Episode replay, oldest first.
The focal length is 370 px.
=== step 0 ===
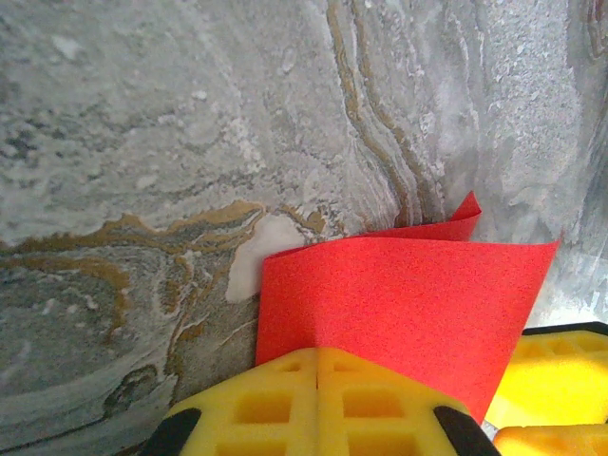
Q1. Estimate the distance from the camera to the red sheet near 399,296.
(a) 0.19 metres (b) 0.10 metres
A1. b

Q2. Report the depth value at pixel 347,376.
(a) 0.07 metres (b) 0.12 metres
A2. a

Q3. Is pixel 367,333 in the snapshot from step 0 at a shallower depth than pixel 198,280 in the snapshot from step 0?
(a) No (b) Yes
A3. a

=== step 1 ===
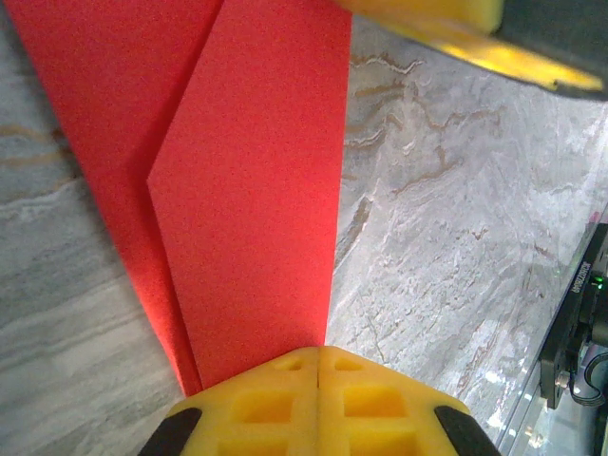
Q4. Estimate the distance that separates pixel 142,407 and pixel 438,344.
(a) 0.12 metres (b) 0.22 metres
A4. a

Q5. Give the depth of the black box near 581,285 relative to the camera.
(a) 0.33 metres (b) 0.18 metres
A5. a

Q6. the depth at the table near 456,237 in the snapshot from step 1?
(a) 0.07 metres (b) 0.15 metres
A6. b

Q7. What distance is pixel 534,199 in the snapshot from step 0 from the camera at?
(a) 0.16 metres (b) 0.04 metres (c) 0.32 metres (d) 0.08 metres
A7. a

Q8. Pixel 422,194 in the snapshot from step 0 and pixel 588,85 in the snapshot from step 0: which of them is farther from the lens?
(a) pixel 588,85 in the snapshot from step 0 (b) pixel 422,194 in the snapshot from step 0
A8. a

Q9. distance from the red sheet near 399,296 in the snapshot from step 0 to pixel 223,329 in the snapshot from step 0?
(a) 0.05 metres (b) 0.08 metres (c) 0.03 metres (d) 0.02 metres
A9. a

